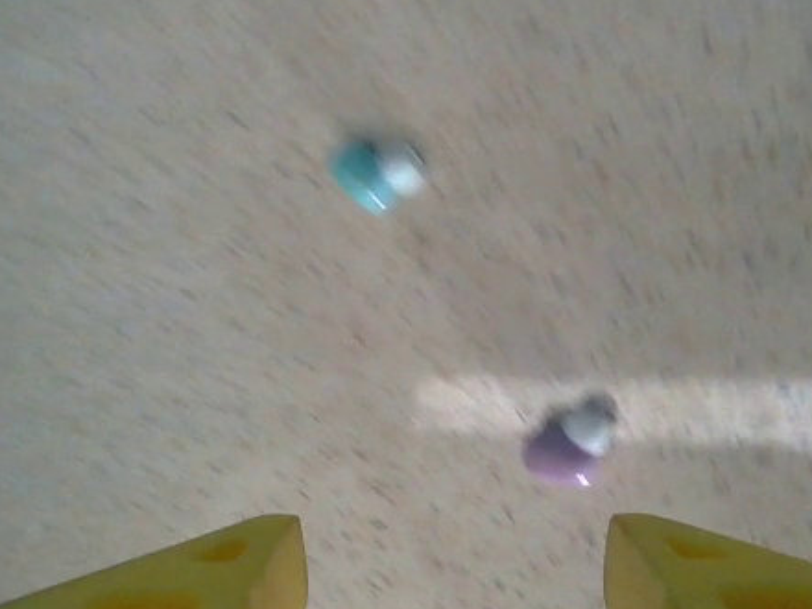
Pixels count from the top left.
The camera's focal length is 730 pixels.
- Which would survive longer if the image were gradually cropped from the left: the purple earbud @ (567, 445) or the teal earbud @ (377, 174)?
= the purple earbud
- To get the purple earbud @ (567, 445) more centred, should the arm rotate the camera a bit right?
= yes
